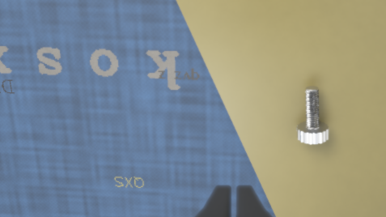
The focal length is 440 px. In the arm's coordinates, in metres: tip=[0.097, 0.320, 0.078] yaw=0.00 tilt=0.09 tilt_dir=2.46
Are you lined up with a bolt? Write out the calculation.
Bolt: pixel (311, 123)
Spot straight below the gripper: (253, 52)
Gap right in the picture ≈ 0.027 m
Gap up in the picture ≈ -0.030 m
Picture right, in the arm's axes = (cos(yaw), sin(yaw)) = (cos(0.00), sin(0.00)) = (1.000, 0.000)
Picture up, in the arm's axes = (-sin(yaw), cos(yaw)) = (0.000, 1.000)
Move = gap right × picture right + gap up × picture up = 0.027 × (1.000, 0.000) + (-0.030) × (0.000, 1.000) = (0.027, -0.030) m
Target = tip + move = (0.097, 0.320) + (0.027, -0.030) = (0.124, 0.290) m
Distance to move = √(0.027² + (-0.030)²) = 0.040 m
Lined up (within 0.02 m)? 0.040 ≥ 0.02, so no
